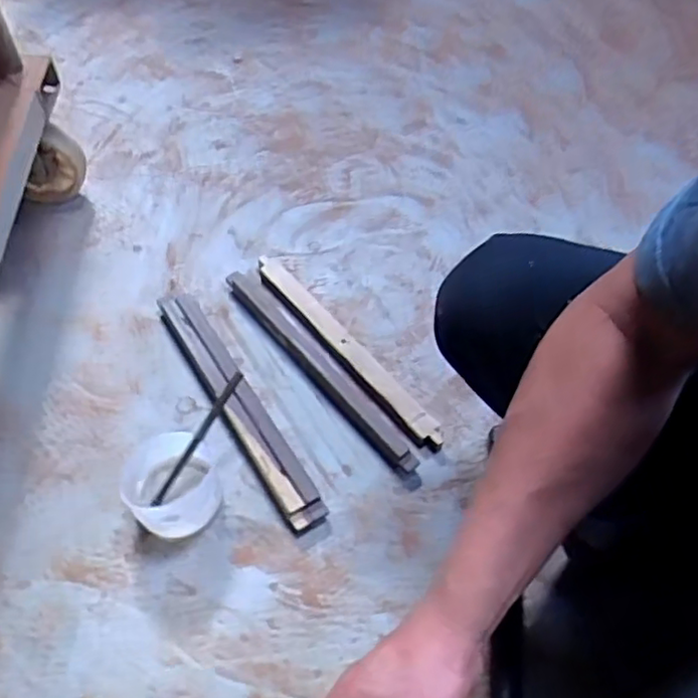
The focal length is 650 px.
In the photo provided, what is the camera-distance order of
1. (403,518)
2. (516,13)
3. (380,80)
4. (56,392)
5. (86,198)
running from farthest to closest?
(516,13), (380,80), (86,198), (56,392), (403,518)

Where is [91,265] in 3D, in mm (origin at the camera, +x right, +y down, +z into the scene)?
(-367, -120, 930)

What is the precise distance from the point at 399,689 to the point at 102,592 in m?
0.413

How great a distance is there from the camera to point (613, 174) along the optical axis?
3.466 ft

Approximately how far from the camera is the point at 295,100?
1.158 meters

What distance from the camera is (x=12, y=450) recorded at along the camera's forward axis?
75.5 cm

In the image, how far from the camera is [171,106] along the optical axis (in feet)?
3.761

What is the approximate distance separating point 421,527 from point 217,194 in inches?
23.64

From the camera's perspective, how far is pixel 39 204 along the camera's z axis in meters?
0.964

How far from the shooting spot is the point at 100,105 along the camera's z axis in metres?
1.132

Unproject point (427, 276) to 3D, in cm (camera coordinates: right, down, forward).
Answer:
(11.4, -10.6, 94.6)

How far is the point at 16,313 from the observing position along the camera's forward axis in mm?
854

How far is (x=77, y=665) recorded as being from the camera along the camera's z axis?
0.638 m

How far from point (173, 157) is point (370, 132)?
1.074 ft

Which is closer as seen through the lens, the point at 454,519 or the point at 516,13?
the point at 454,519

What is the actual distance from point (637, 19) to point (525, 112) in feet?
1.458

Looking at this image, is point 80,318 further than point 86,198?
No

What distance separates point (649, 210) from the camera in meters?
1.011

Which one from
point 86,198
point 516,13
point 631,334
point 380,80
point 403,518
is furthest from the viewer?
point 516,13

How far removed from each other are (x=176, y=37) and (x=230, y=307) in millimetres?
684

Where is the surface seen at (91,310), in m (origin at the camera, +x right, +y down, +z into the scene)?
(-0.347, -0.052, 0.880)

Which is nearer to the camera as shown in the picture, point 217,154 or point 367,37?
point 217,154

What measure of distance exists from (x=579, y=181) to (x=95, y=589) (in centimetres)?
90.4
